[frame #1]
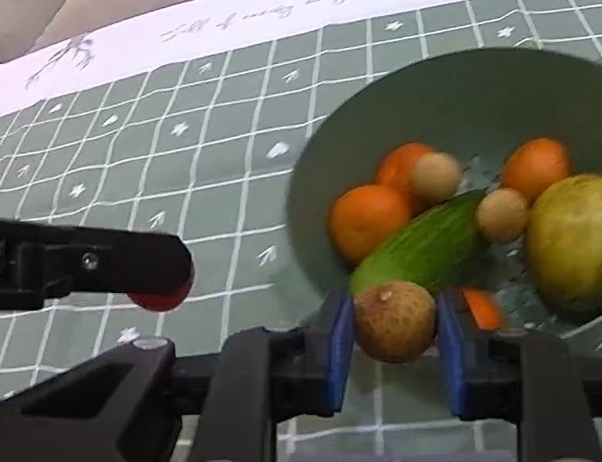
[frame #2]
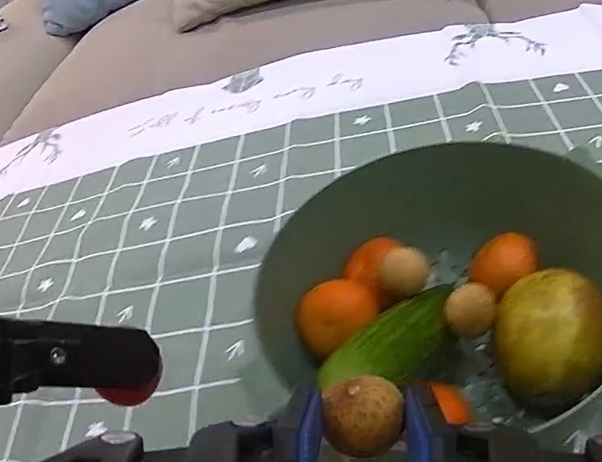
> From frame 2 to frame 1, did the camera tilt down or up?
Down
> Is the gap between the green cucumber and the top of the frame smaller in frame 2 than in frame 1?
No
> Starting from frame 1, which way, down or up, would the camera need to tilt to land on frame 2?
Up
